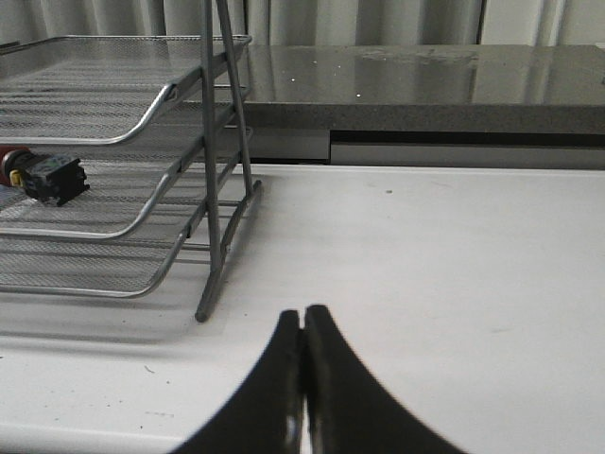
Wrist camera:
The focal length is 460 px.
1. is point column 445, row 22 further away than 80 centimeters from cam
Yes
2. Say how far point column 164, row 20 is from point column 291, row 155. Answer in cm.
79.0 centimeters
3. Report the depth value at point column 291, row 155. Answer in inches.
27.6 inches
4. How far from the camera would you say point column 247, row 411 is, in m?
0.070 meters
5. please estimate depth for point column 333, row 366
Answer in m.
0.084 meters
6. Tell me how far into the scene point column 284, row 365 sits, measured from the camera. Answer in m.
0.085 meters
